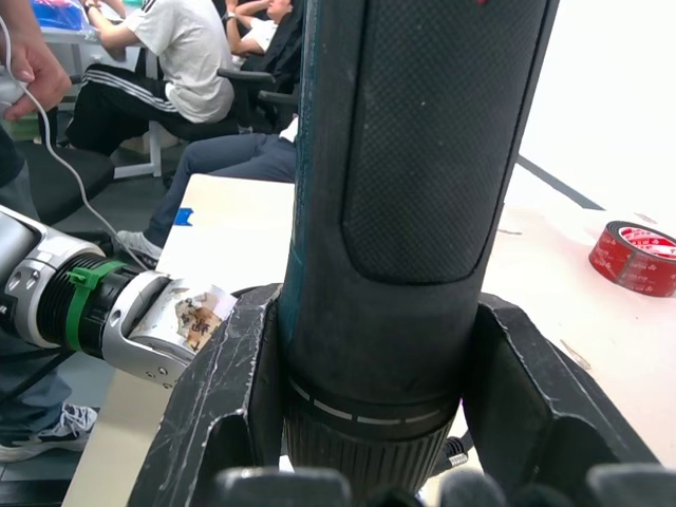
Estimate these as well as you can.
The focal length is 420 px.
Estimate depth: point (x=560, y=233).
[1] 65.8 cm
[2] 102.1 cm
[1]

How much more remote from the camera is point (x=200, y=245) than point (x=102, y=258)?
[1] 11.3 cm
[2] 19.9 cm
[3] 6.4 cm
[2]

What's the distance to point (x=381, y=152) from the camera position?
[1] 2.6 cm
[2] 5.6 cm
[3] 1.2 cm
[2]

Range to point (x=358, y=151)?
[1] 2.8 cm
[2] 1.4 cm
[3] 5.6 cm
[3]

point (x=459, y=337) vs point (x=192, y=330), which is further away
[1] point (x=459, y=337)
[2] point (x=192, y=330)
[2]

